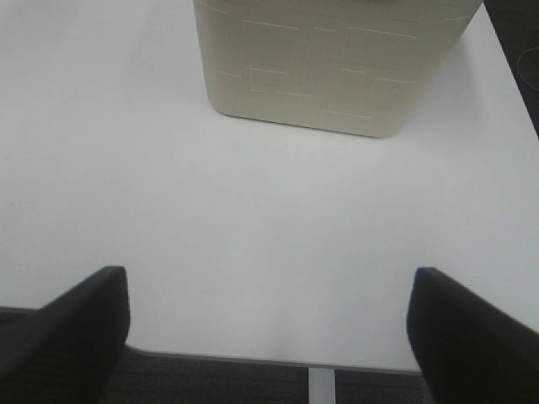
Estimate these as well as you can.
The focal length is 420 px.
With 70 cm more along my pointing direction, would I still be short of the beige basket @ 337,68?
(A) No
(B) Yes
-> (A)
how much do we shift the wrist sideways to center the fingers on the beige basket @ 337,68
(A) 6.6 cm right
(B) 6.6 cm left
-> (A)
